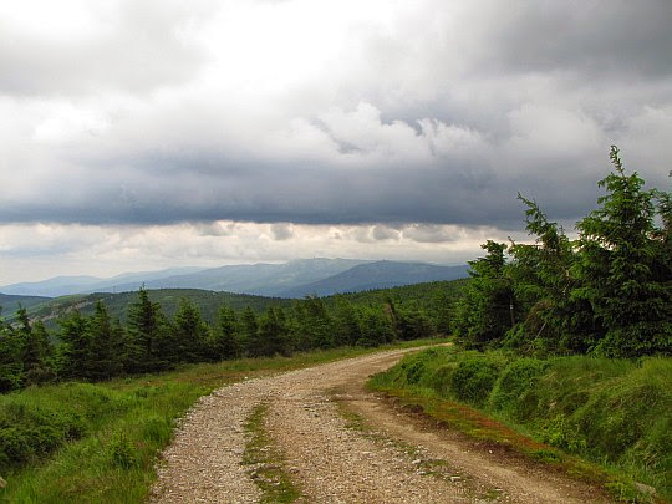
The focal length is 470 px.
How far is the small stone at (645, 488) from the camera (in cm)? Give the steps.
Edges: (634, 485), (656, 492)
Real size ≈ 39.3 cm
Size in pixels = √((656 - 634)² + (492 - 485)²) = 23 px
Distance from the camera = focal length × real size / size in pixels = 470 × 39.3 / 23 = 803.1 cm
